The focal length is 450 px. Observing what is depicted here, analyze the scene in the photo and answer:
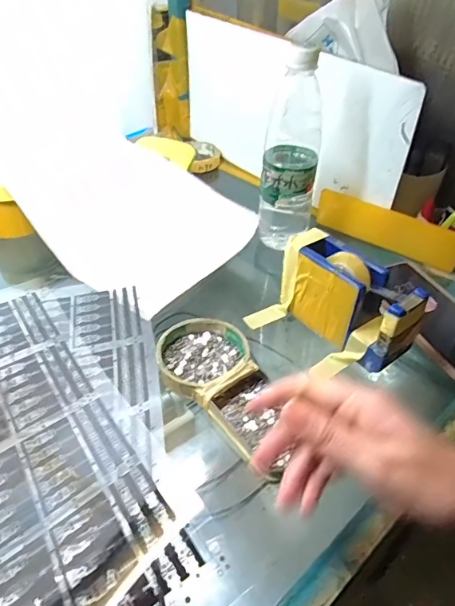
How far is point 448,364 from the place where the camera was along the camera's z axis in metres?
0.42

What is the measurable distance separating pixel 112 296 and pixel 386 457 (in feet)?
1.13

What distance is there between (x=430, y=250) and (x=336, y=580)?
0.40 meters

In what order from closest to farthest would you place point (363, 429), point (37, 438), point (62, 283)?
1. point (363, 429)
2. point (37, 438)
3. point (62, 283)

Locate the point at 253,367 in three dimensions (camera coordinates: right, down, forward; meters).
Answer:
(0.023, 0.057, 0.395)

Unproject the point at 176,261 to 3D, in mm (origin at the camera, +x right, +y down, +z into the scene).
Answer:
(-61, -50, 540)

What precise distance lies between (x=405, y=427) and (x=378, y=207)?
0.40m

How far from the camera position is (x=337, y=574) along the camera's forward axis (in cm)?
29.6

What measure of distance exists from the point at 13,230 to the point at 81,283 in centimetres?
15.4

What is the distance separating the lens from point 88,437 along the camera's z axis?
33.7 cm

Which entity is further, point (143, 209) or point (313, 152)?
point (143, 209)

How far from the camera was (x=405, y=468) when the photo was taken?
0.23 m

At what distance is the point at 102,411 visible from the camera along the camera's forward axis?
0.36 metres

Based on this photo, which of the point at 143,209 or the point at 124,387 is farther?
the point at 143,209

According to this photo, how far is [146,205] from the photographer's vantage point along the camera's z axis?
60.1cm

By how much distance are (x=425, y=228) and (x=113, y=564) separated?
1.599 feet

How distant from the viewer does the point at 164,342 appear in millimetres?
423

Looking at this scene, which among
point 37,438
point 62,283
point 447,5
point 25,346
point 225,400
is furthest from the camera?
point 447,5

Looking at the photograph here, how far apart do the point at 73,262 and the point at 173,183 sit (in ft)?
0.60

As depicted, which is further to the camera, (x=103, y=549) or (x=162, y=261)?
(x=162, y=261)

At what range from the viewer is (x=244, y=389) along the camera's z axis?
396mm

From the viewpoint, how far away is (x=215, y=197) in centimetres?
61.0

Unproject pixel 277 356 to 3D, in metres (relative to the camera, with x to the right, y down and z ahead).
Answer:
(0.071, 0.077, 0.639)
